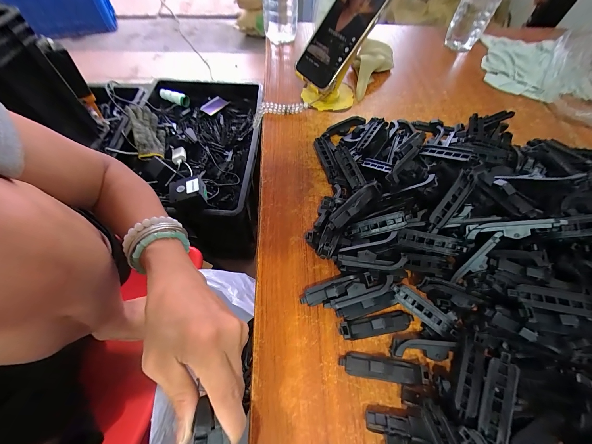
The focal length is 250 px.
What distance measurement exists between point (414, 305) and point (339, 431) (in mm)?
128

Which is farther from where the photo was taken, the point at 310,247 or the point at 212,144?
the point at 212,144

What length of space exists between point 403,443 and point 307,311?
127 millimetres

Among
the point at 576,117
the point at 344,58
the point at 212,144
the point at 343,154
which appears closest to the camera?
the point at 343,154

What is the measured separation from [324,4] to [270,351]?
24.22 inches

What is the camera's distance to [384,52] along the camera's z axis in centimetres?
48.0

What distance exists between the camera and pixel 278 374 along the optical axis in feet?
0.742

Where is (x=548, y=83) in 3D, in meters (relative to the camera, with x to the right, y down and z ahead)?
(0.457, -0.250, 0.452)

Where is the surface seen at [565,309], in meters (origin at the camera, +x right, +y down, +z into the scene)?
(0.226, 0.073, 0.210)

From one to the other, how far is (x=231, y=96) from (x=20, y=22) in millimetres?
547

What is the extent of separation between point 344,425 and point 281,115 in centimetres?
40.4

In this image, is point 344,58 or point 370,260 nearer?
point 370,260

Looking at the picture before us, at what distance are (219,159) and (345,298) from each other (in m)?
0.696

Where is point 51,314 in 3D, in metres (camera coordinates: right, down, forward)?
(-0.185, 0.070, 0.190)

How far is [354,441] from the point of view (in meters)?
0.205

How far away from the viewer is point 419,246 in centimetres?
27.2

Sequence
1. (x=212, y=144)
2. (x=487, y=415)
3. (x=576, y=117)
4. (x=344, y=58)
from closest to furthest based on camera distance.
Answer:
(x=487, y=415) → (x=344, y=58) → (x=576, y=117) → (x=212, y=144)

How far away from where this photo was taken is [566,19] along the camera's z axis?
64.2 centimetres

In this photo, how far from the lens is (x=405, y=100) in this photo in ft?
1.474

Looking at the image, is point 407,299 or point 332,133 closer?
point 407,299

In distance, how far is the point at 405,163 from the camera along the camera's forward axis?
0.293 metres

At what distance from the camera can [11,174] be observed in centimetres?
16.9

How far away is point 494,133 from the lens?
39.2 cm
